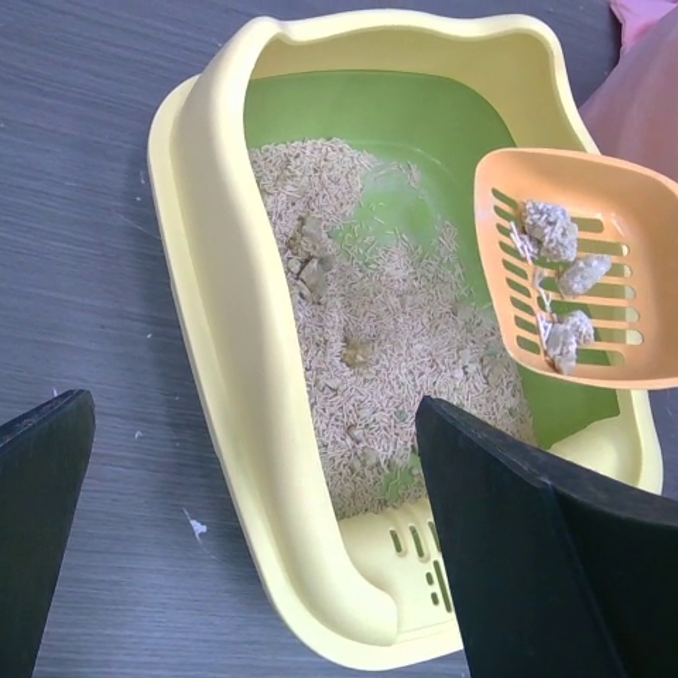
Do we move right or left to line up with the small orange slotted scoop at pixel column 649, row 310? Right.
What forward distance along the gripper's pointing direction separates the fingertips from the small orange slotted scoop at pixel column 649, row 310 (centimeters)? 8.3 cm.
